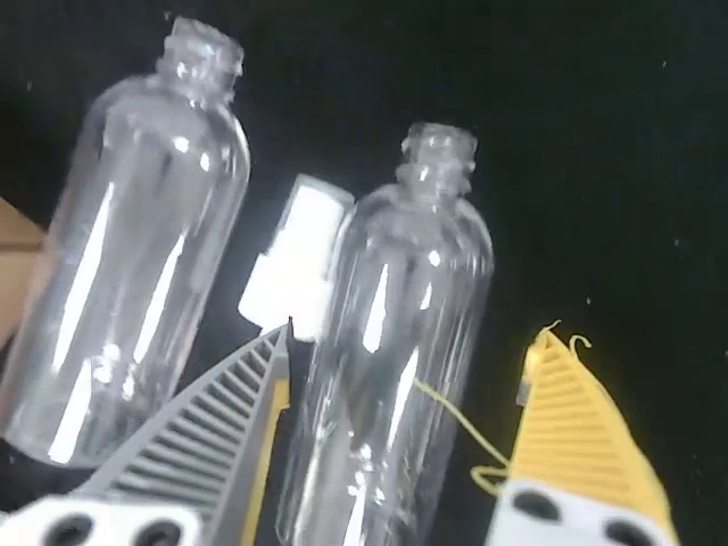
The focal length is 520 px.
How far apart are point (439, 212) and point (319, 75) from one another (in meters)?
0.062

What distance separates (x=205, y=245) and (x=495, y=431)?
4.17 inches

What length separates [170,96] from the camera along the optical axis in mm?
138

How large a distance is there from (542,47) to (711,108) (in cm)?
5.4

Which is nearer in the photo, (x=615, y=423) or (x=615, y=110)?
(x=615, y=423)

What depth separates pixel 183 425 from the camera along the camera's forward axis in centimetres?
9.4

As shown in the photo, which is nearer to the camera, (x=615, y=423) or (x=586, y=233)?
(x=615, y=423)

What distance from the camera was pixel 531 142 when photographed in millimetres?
162

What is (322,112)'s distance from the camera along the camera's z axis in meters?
0.168

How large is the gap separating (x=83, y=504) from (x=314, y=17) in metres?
0.150

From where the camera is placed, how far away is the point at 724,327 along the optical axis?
0.517 ft

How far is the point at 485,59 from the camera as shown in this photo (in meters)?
0.162

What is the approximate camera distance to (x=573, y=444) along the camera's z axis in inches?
3.55

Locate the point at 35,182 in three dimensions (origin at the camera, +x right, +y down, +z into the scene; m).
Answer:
(-0.108, -0.029, 0.178)

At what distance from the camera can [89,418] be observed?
0.138 meters

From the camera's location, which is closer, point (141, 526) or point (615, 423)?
point (141, 526)

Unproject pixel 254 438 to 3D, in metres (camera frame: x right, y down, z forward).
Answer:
(-0.018, 0.033, 0.099)

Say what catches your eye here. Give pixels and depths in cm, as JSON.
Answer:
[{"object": "uncapped bottle", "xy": [415, 256], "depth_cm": 14.3}]
